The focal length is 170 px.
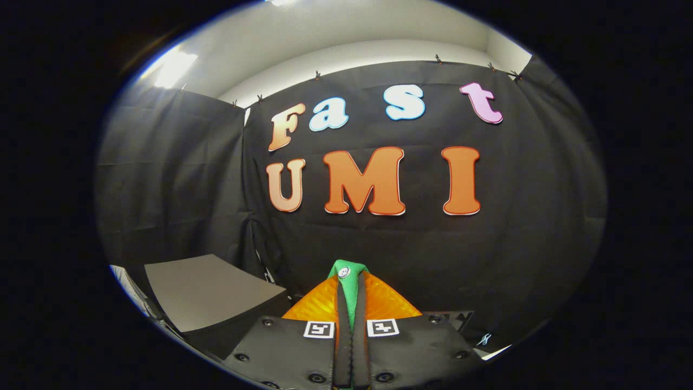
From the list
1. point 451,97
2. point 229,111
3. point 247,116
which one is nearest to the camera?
point 451,97

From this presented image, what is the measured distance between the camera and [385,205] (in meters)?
0.72

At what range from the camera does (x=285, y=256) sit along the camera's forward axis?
3.305ft

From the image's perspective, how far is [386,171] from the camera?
0.72 m

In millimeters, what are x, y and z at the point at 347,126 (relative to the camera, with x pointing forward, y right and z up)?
(792, -20, 405)

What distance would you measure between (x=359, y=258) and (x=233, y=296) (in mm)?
597

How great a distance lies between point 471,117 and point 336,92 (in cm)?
74.1

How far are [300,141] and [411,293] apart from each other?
1.07m

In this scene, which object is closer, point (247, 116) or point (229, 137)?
point (229, 137)

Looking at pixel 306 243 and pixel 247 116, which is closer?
pixel 306 243

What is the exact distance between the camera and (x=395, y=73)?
2.337ft

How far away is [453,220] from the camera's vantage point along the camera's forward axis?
0.62 m

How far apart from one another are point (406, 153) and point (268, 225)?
929 mm

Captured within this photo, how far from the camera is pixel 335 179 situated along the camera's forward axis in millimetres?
806

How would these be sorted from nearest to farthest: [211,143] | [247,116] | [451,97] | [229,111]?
[451,97]
[211,143]
[229,111]
[247,116]

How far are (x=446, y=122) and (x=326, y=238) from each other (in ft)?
2.82

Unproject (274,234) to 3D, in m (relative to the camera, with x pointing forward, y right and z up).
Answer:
(1.018, -0.494, -0.268)

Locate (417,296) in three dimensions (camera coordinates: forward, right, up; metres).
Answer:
(0.665, 0.315, -0.537)

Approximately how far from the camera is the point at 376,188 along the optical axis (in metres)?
0.74

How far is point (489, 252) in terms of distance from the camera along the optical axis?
542 mm

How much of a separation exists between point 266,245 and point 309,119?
3.102 ft

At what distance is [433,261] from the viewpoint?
64.6cm
